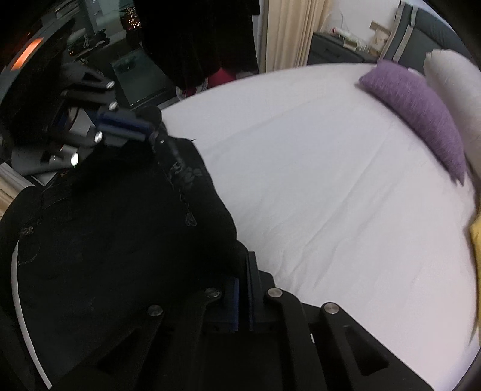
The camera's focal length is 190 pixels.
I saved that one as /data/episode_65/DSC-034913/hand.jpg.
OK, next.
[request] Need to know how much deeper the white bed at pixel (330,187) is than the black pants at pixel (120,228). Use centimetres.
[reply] 4.6
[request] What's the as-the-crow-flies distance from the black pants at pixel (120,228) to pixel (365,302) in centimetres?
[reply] 30.0
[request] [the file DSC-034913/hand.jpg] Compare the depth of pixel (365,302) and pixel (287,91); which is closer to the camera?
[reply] pixel (365,302)
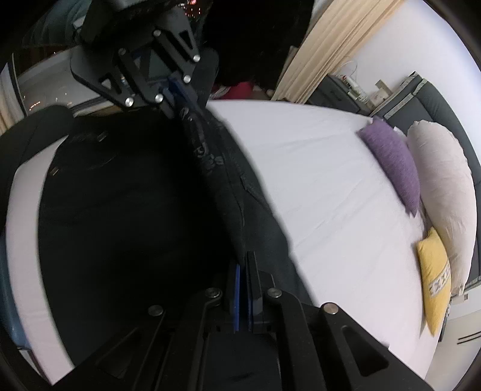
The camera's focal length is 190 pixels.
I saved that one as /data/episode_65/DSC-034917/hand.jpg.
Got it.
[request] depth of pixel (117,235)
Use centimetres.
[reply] 17.1
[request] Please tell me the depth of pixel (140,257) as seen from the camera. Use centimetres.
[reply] 17.2
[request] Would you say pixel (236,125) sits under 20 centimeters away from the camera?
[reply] Nope.
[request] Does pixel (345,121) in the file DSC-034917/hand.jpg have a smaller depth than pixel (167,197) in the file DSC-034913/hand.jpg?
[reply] Nope.
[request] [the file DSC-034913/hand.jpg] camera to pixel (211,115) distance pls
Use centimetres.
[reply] 27.1
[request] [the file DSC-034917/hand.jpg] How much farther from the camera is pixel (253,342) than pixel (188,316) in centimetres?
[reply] 11.1
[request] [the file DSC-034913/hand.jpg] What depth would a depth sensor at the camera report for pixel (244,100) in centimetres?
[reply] 28.7
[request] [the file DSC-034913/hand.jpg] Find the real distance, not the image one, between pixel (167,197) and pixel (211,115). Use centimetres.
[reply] 15.7
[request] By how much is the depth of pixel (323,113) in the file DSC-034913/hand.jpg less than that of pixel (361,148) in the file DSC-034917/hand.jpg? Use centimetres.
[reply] 25.6
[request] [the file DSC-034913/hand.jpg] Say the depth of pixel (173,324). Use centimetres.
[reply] 6.1
